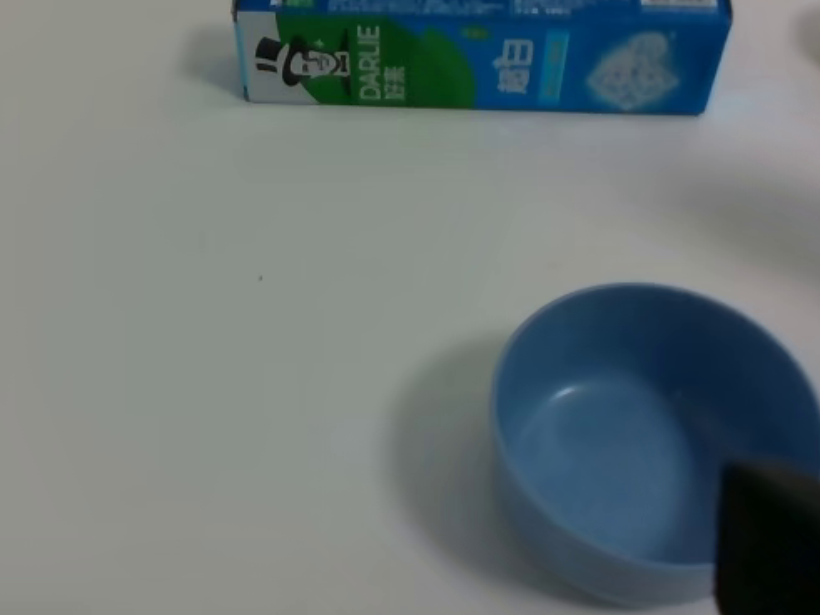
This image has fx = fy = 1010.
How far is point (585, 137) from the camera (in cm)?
51.1
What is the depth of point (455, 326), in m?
0.443
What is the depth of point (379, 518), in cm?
38.8
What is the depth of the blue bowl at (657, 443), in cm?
37.2
